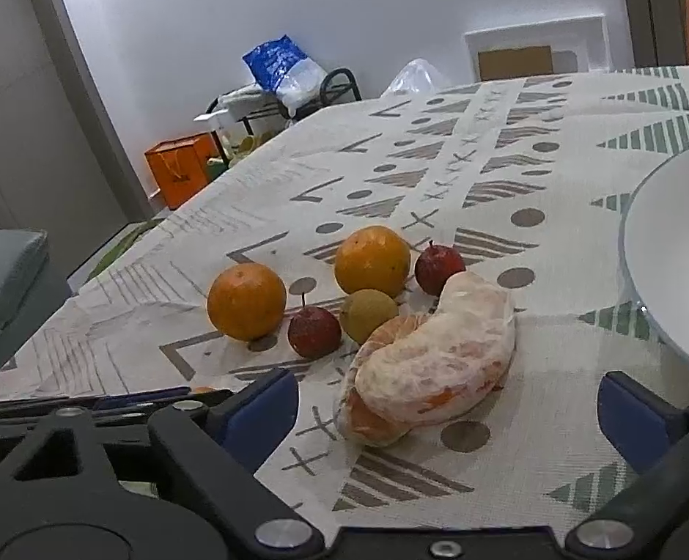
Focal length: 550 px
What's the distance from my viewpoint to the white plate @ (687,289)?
184mm

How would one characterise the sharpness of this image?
The image is somewhat soft and grainy, although the main objects remain easy to distinguish.

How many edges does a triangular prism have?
A triangular prism has nine edges.

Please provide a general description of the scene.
Several small round fruits, some orange, some dark red and one yellowish-brown, lie beside a large peeled citrus piece on a patterned cloth. The dark jaws of a gripper are visible at the bottom, and part of a round white dish appears at the right edge. In the background, an orange container and a blue and white bag can be seen near a pale wall.

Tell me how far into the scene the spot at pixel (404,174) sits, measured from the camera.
388mm

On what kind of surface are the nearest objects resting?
They are resting on a table covered with a pale cloth bearing printed geometric patterns.

